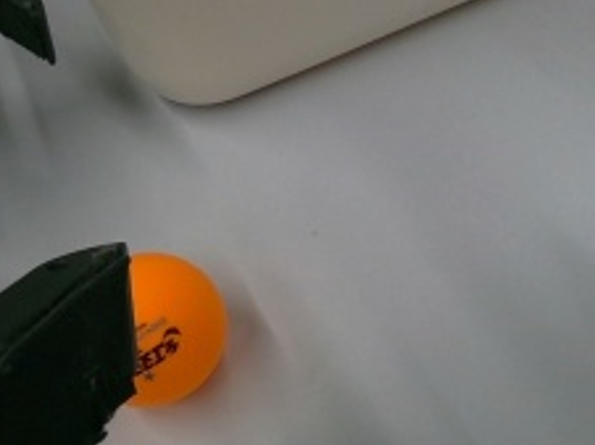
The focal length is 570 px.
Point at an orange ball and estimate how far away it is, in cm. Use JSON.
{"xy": [175, 296], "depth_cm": 14.0}
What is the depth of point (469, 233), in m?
0.189
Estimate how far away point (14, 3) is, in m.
0.176
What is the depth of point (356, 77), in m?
0.242
